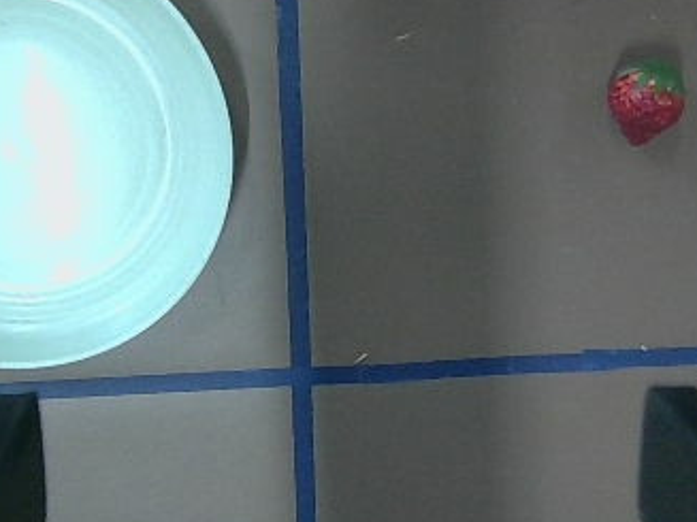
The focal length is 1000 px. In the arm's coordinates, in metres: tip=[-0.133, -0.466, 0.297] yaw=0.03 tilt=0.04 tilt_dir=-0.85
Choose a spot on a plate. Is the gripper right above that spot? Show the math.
Plate: at (3, 135)
Spot straight below the gripper: (290, 97)
Error right in the image ≈ -0.127 m
Error up in the image ≈ -0.013 m
Image right, in the arm's axes = (cos(yaw), sin(yaw)) = (cos(0.03), sin(0.03)) = (1.000, 0.030)
Image up, in the arm's axes = (-sin(yaw), cos(yaw)) = (-0.030, 1.000)
Move = error right × image right + error up × image up = -0.127 × (1.000, 0.030) + (-0.013) × (-0.030, 1.000) = (-0.127, -0.017) m
Target = tip + move = (-0.133, -0.466) + (-0.127, -0.017) = (-0.260, -0.483) m
Distance to move = √((-0.127)² + (-0.017)²) = 0.128 m
Lined up (within 0.02 m)? 0.128 ≥ 0.02, so no
